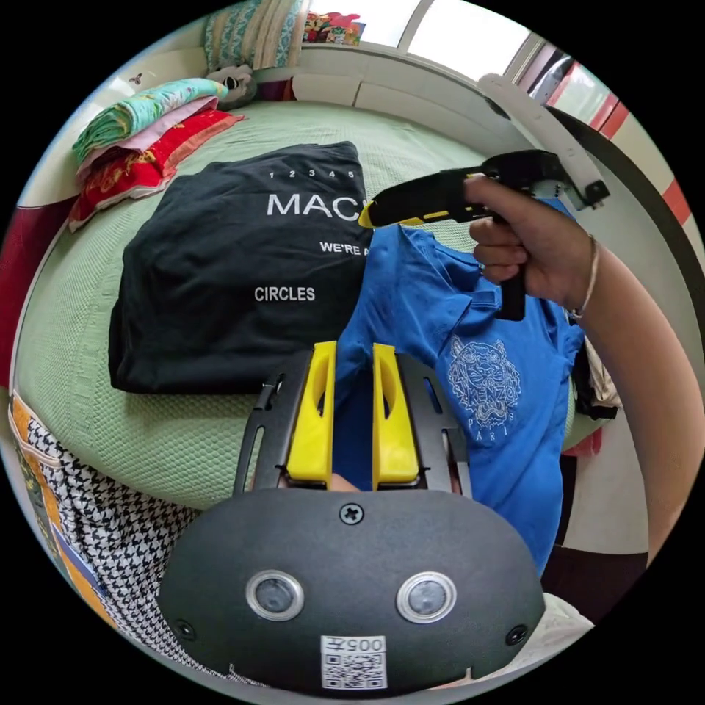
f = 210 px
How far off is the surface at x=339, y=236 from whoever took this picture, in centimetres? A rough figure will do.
It's roughly 21 cm from the lens.
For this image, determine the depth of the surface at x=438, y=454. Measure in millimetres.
About 68 mm from the camera.
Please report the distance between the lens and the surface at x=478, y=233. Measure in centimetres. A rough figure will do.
I'd say 12 cm.
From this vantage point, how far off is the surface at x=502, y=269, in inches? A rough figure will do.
5 in.
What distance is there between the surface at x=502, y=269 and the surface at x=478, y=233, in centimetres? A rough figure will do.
Roughly 3 cm.
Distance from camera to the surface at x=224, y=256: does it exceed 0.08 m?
Yes
